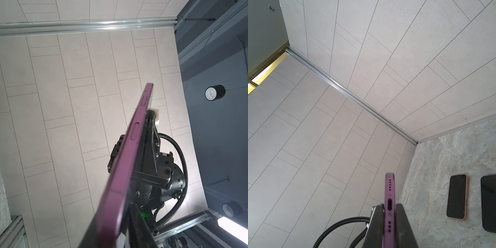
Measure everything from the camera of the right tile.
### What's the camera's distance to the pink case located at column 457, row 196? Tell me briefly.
Approximately 495 mm.

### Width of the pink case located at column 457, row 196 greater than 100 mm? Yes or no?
No.

